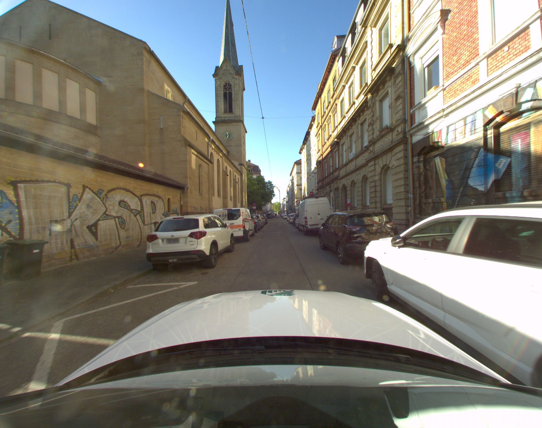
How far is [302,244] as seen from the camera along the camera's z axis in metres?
9.99

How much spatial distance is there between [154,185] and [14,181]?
230 inches

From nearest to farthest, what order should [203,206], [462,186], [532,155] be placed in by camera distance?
[532,155] → [462,186] → [203,206]

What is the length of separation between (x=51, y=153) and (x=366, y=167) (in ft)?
47.5

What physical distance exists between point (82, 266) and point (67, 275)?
1042 millimetres

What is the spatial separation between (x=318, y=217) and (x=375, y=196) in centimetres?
380

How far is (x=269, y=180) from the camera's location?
2238 inches

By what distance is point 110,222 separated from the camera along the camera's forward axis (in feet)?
26.0

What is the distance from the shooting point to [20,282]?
4647 millimetres

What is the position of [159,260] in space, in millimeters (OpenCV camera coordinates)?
(-3082, 1252, 5401)

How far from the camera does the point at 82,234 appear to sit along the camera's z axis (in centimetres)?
680

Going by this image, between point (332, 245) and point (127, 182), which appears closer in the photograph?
point (332, 245)

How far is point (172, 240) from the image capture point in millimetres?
5136

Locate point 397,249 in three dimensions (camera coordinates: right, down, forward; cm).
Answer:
(178, 52, 294)

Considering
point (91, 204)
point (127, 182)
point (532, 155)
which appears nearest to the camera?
point (532, 155)

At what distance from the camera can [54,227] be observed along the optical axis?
5945mm

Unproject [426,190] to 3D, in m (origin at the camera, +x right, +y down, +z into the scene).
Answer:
(6.21, -0.90, 8.29)

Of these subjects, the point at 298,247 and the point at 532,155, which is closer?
the point at 532,155

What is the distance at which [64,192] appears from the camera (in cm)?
624

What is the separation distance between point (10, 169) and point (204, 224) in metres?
4.71

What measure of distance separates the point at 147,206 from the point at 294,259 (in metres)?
8.14

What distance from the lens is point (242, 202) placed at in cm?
3710

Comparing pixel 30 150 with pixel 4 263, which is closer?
pixel 4 263
